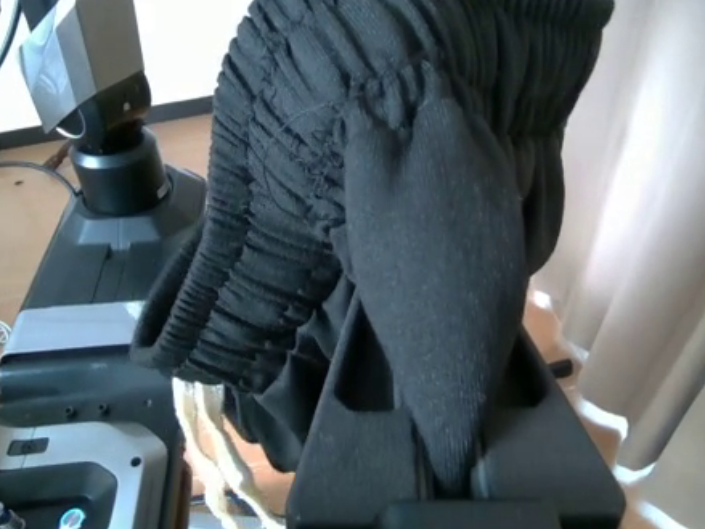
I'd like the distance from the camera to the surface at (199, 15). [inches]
The surface at (199, 15) sits about 90.8 inches away.
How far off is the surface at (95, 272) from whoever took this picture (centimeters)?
Somewhere near 53.9 centimeters.
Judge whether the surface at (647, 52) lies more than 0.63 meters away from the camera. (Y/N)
Y.
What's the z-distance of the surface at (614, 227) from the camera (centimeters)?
Looks like 109.6 centimeters.
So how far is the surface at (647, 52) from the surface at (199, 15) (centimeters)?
I get 199.5 centimeters.
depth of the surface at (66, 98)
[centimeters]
Maybe 46.9 centimeters.
